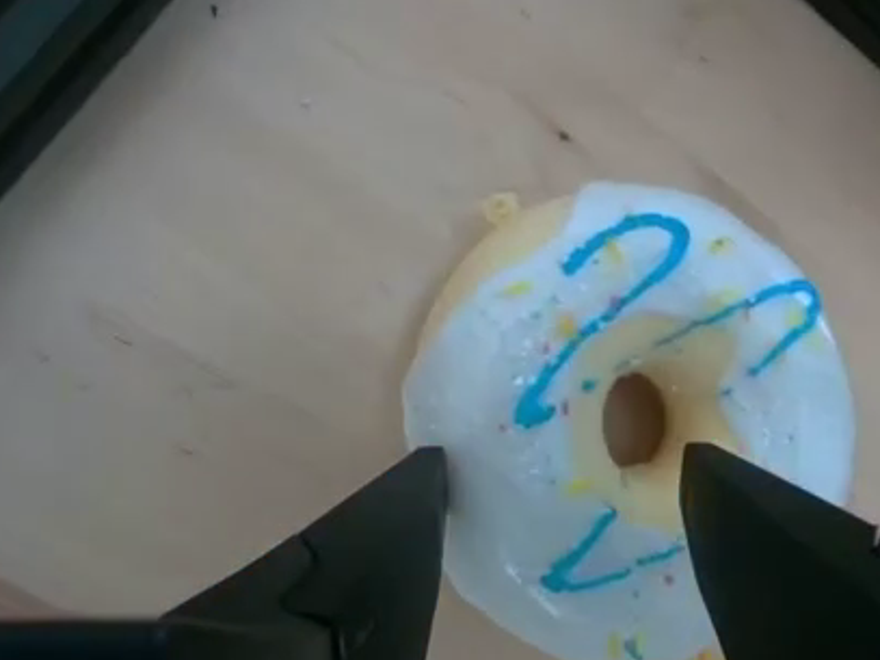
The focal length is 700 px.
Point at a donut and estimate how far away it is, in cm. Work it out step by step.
Location: (621, 291)
Endpoints: (473, 602), (760, 238)
Apparent size = sqrt((760 - 473)^2 + (602 - 238)^2) = 464 px
Real size: about 8.1 cm
Distance = focal length * real size / apparent size = 700 * 8.1 / 464 = 12.2 cm
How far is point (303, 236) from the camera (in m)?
0.132
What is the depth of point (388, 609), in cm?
7.2
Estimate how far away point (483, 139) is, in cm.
14.3
